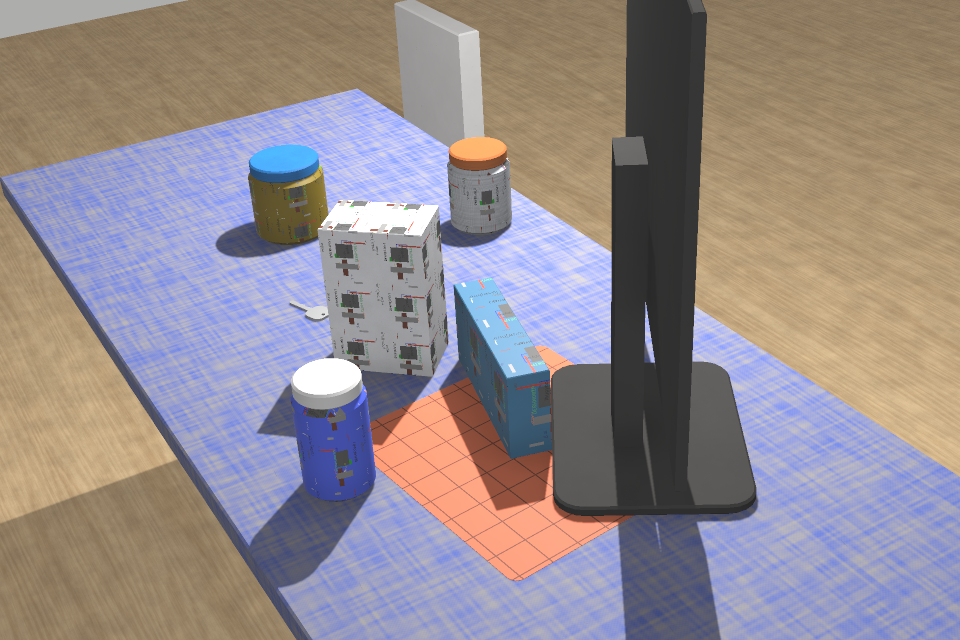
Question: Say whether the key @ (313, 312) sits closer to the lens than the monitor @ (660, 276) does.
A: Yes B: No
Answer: B: No

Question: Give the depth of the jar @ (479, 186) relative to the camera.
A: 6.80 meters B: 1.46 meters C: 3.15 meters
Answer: B: 1.46 meters

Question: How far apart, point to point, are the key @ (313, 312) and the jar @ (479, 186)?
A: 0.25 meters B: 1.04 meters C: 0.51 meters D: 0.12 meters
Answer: A: 0.25 meters

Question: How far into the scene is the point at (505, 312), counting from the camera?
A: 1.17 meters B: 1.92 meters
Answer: A: 1.17 meters

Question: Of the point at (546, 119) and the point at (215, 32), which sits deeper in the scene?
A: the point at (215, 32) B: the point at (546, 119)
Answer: A: the point at (215, 32)

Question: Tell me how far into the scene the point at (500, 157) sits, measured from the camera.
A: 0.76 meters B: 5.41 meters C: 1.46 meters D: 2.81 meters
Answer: C: 1.46 meters

